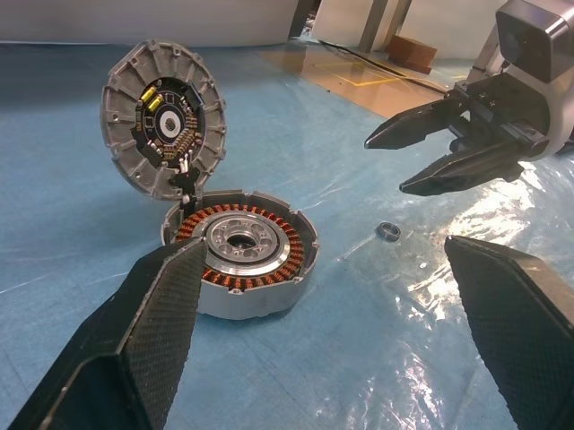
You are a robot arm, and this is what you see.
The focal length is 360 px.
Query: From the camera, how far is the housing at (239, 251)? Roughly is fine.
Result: 215 mm.
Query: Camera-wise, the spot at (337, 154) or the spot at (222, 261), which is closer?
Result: The spot at (222, 261).
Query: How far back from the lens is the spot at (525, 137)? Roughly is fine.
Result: 219 mm.
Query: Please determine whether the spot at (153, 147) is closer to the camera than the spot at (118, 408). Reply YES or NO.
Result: NO.
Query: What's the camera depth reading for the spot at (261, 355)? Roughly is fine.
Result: 192 mm.
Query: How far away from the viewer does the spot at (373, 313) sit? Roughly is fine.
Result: 234 mm.
